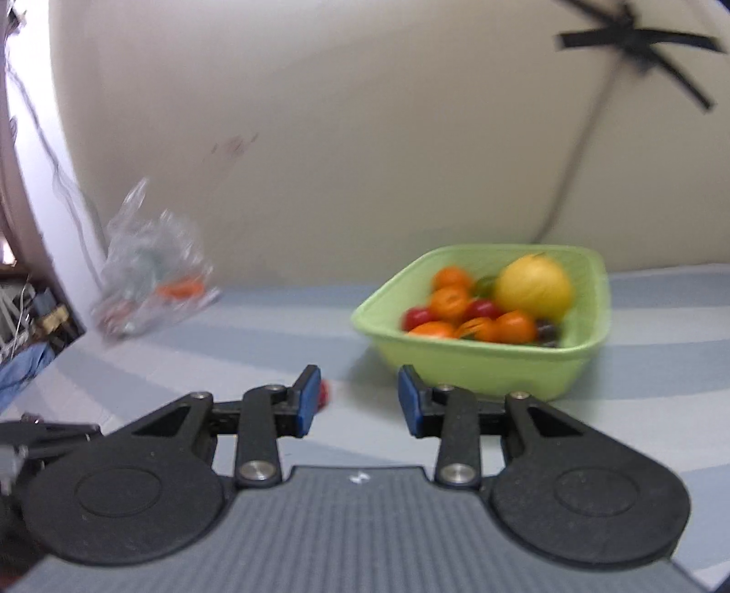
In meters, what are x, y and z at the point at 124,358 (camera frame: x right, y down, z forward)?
(-0.344, 0.098, 0.416)

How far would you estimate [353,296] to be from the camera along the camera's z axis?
0.432 m

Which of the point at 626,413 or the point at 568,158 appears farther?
the point at 568,158

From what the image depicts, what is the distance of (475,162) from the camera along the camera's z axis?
1.079 feet

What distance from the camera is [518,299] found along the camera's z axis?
24.2 cm

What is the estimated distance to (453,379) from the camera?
0.695 ft

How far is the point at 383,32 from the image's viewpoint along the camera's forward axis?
0.288m

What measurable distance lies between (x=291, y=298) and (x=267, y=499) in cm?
42.9

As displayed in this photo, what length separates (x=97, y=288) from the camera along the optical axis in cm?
72.3

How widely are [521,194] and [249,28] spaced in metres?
0.398

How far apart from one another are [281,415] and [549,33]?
0.387 metres

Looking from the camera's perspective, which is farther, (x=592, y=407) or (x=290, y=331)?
(x=290, y=331)

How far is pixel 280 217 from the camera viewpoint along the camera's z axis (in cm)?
46.1

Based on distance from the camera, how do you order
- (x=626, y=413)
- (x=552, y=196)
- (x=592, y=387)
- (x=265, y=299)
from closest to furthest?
(x=626, y=413) → (x=592, y=387) → (x=552, y=196) → (x=265, y=299)

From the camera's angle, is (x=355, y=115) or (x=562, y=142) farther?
(x=355, y=115)

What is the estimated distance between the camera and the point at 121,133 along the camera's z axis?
0.503 m

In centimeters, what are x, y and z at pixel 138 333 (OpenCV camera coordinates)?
(-35.4, 6.8, 47.3)

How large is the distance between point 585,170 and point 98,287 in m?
1.038

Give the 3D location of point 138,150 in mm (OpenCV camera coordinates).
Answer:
(-409, -267, 505)

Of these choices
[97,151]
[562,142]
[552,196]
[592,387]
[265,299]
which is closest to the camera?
[592,387]

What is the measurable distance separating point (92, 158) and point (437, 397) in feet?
2.840

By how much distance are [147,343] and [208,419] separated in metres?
0.460

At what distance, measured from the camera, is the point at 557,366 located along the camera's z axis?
15.8 cm
